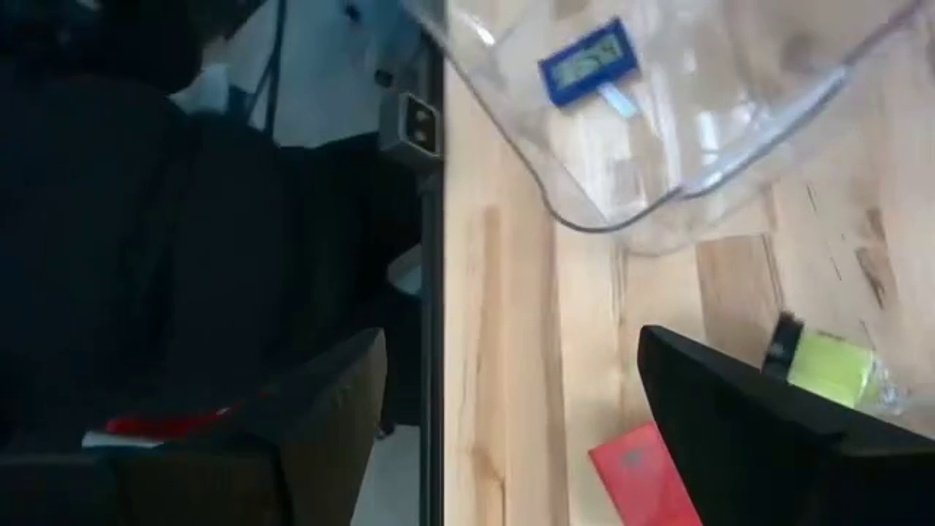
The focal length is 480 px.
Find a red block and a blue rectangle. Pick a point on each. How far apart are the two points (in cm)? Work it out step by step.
Red block: at (640, 471), depth ≈ 24.4 cm
Blue rectangle: at (588, 59), depth ≈ 32.4 cm
Offset in the image plane ≈ 24.8 cm
Depth offset = 32.4 - 24.4 = 8.0 cm
Distance = √(offset in the image plane² + depth offset²) = √(24.8² + 8.0²) = 26.1 cm
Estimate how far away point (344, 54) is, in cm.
180.1
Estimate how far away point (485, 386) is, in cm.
33.4
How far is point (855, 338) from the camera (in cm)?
23.1
